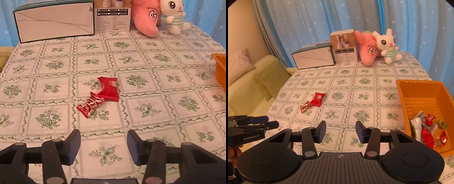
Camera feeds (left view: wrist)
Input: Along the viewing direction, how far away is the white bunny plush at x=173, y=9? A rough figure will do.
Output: Along the camera's viewing axis, the white bunny plush at x=173, y=9 is 544 millimeters out.
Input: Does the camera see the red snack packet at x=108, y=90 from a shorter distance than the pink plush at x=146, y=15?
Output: Yes
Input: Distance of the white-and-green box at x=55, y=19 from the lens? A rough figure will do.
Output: In this image, the depth of the white-and-green box at x=55, y=19 is roughly 501 millimeters.
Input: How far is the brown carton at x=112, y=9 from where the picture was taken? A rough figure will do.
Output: Measured from the camera, the brown carton at x=112, y=9 is 538 millimeters away.
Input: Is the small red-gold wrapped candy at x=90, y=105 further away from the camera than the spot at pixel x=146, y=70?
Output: No
